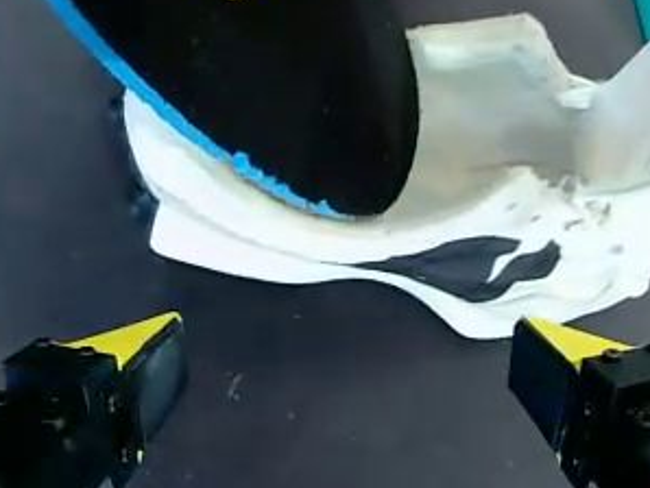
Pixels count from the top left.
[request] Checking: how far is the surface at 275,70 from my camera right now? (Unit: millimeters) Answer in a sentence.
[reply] That's 82 millimeters.
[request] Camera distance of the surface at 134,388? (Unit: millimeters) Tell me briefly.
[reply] Roughly 84 millimeters.
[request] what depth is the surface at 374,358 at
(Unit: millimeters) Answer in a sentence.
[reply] I'd say 215 millimeters.
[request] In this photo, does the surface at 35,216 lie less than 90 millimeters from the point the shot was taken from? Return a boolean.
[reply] false
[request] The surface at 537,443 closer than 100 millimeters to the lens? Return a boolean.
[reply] false
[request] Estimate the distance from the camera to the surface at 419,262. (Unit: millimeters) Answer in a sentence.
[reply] The surface at 419,262 sits about 160 millimeters away.
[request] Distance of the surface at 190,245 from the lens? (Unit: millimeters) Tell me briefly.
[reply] 191 millimeters, roughly.
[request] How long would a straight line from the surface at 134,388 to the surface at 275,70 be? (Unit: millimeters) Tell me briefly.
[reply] Roughly 69 millimeters in a straight line.
